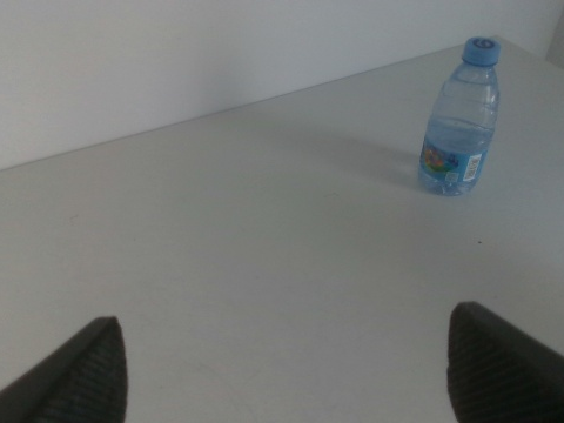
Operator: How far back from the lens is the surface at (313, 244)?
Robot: Approximately 51.9 centimeters.
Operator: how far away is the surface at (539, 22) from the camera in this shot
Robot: 87.2 centimeters, roughly.
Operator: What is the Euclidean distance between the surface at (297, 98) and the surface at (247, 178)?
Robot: Straight line: 17.8 centimeters.
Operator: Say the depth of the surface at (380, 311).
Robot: About 46.0 centimeters from the camera.
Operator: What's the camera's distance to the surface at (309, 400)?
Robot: It's roughly 40.1 centimeters from the lens.
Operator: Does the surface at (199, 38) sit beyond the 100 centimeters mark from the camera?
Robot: Nope
